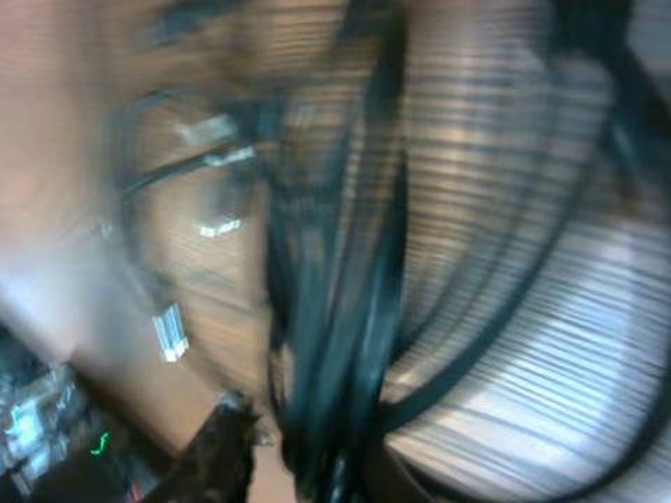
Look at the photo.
If I'm looking through this camera, how far away is the surface at 530,254 (meters)?
0.112 m
Not the pixel distance, the real one: how far is the surface at 530,254 from the surface at 241,322 (meters)?
0.128 m
Find the depth of the surface at 600,169. (in meters)
0.096 m
What's the camera depth reading for the surface at 73,277 (meters)?
0.335 m
